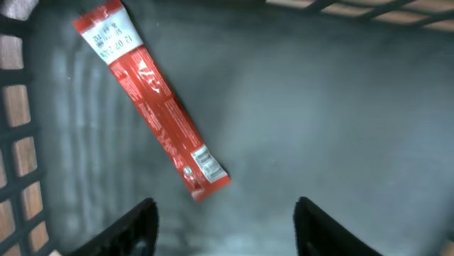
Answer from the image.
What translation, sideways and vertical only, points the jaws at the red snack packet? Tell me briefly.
81 mm left and 66 mm up, then it's aligned.
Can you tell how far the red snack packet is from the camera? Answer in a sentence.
It's about 151 mm away.
